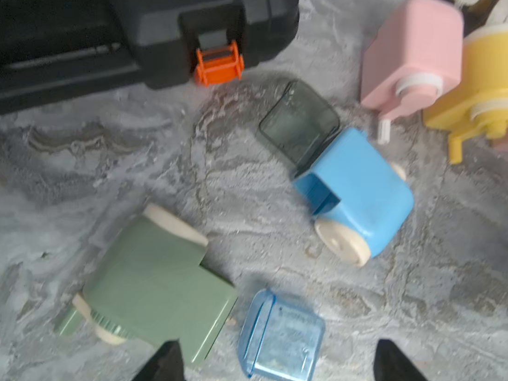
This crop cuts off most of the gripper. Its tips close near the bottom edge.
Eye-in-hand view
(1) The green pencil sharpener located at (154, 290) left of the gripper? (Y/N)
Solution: Y
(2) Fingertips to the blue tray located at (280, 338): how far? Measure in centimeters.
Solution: 13.9 centimeters
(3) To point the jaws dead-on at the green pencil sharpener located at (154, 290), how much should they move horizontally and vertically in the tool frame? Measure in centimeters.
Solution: left: 7.4 centimeters / down: 4.8 centimeters
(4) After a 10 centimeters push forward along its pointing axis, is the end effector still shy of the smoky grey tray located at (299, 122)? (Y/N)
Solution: Y
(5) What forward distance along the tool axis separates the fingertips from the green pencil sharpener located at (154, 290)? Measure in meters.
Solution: 0.075 meters
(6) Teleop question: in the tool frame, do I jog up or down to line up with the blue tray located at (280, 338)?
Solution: down
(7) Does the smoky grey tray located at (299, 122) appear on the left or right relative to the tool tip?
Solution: right
